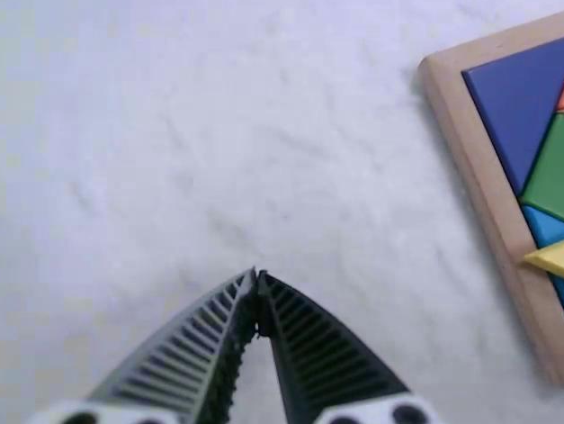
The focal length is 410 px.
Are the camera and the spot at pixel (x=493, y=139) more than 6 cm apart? yes
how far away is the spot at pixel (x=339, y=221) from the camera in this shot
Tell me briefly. 14.7 cm from the camera.
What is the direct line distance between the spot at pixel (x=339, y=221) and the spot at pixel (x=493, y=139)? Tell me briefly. ~5.9 cm
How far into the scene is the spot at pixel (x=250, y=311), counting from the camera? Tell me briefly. Close to 11.7 cm.
